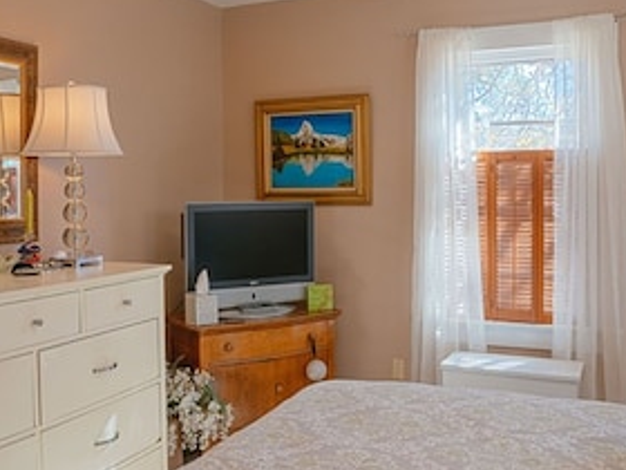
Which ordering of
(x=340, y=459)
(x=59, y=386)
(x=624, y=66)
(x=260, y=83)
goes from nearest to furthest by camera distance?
1. (x=340, y=459)
2. (x=59, y=386)
3. (x=624, y=66)
4. (x=260, y=83)

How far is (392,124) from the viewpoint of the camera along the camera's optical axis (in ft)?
12.2

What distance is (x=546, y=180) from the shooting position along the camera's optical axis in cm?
347

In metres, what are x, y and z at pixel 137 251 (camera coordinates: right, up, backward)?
(-0.90, -0.08, -3.42)

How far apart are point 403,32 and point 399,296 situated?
1485mm

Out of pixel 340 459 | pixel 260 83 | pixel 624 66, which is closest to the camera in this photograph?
pixel 340 459

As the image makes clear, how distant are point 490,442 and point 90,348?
4.65 ft

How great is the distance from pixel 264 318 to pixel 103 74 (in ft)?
4.73

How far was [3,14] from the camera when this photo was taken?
267 cm

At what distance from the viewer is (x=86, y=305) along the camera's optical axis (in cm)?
235

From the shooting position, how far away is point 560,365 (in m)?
3.26

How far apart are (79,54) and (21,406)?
166 cm

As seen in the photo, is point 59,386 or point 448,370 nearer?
point 59,386

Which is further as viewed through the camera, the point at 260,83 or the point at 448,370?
the point at 260,83

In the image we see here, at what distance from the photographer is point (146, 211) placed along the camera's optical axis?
3488 mm

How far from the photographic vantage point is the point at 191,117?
12.6ft

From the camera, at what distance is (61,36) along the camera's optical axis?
2.94 m

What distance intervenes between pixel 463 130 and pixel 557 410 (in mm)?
1906

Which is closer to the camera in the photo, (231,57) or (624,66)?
(624,66)

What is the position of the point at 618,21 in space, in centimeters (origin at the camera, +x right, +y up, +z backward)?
(152, 106, -324)

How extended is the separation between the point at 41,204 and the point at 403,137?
6.32 ft

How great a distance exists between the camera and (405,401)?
2.06m

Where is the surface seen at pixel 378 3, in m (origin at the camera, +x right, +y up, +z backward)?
(0.38, 1.32, -3.72)
